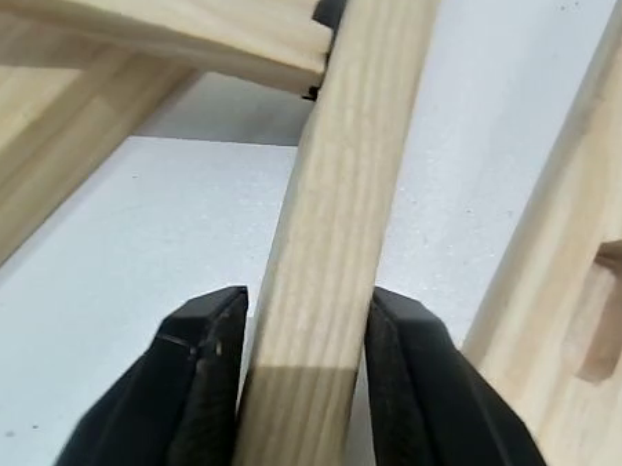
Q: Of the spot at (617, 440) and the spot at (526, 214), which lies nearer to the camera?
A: spot at (617, 440)
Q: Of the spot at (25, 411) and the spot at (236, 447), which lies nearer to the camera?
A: spot at (236, 447)
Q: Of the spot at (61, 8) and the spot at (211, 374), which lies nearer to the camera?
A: spot at (211, 374)
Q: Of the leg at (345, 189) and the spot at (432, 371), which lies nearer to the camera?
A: spot at (432, 371)
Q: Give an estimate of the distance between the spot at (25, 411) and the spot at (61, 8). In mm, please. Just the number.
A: 97
